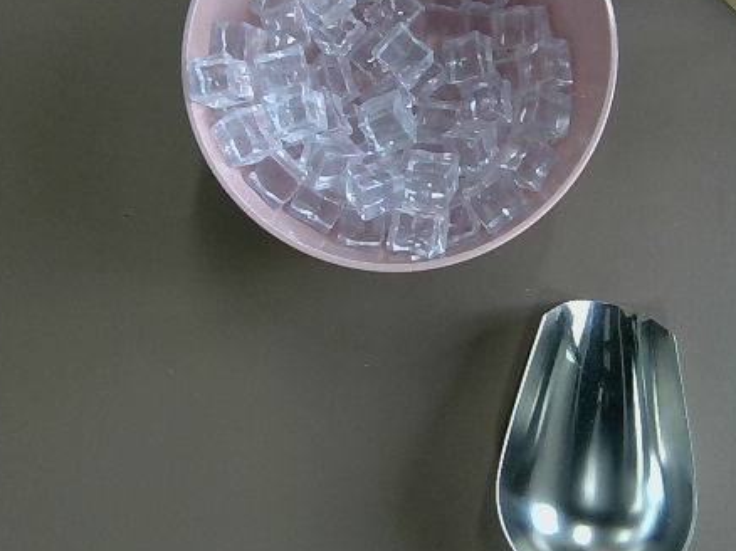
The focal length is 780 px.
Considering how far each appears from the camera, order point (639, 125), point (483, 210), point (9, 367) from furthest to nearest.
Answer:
1. point (9, 367)
2. point (639, 125)
3. point (483, 210)

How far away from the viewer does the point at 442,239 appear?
1.196 feet

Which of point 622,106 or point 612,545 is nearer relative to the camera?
point 612,545

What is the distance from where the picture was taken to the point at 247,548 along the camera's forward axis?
444mm

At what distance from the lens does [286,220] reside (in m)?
0.37

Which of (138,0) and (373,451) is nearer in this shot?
(373,451)

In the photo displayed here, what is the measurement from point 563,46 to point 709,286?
0.16m

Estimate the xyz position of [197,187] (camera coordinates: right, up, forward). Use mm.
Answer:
(-100, 52, 458)

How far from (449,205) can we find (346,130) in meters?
0.07

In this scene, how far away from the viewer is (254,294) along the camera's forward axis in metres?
0.45

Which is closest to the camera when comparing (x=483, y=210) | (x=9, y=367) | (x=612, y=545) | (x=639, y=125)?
(x=483, y=210)

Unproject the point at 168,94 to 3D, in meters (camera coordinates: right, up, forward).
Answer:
(-0.118, 0.107, 0.463)

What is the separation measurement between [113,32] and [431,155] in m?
0.22

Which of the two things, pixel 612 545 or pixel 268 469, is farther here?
pixel 268 469

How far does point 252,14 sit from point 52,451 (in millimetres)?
272

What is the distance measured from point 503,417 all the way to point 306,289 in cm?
13.2

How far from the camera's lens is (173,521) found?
44.9cm

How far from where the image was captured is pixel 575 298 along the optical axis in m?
0.43

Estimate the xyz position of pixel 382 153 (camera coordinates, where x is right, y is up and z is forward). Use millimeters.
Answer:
(7, 61, 385)

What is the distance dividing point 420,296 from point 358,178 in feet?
0.29

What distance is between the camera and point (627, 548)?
0.39 metres

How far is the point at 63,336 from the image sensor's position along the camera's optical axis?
46.3 cm

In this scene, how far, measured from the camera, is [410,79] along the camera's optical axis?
39.4cm
